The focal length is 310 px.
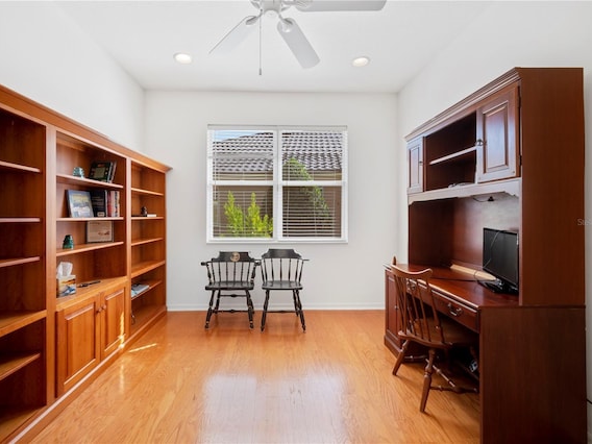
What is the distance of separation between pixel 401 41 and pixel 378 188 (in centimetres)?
174

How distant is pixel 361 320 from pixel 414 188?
171 cm

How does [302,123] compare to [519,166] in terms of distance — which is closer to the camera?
[519,166]

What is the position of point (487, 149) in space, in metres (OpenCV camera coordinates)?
(1.18, -0.45, 1.95)

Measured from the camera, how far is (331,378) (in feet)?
7.73

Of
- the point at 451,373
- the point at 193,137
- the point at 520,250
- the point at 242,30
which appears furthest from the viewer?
the point at 193,137

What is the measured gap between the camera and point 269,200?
4.04 m

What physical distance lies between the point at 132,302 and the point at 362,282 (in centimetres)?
287

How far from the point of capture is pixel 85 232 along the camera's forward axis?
8.61ft

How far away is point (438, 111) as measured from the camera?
316 cm

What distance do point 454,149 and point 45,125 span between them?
303 cm

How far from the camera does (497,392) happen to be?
1688 millimetres

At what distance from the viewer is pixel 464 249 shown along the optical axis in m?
2.76

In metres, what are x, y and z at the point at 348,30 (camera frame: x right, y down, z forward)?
(0.46, -1.68, 2.70)

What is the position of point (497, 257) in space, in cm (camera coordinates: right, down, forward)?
(138, 25, 217)

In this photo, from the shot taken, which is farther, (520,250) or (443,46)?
(443,46)

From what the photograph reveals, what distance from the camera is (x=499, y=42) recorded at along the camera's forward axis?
2.38m

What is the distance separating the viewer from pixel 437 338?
2062mm

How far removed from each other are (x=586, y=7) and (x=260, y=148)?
3.06 m

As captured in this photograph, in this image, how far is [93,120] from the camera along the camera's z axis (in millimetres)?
2776

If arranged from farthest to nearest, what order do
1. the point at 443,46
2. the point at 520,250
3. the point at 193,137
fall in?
the point at 193,137
the point at 443,46
the point at 520,250

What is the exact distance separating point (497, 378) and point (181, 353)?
2364mm

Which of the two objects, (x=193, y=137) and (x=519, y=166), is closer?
(x=519, y=166)
